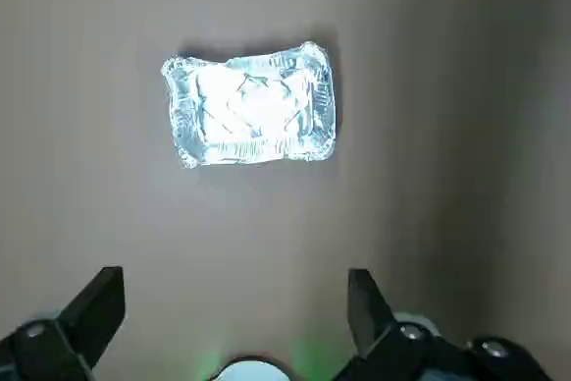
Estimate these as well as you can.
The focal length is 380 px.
[request] In the tool frame, what's the up-or-down component of the offset to the foil pan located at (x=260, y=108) from the tool axis (centimetres)? Round it.
[reply] up by 6 cm
[request] Please report the distance between the lens and the foil pan. [centimetres] Round it.
[reply] 55 cm
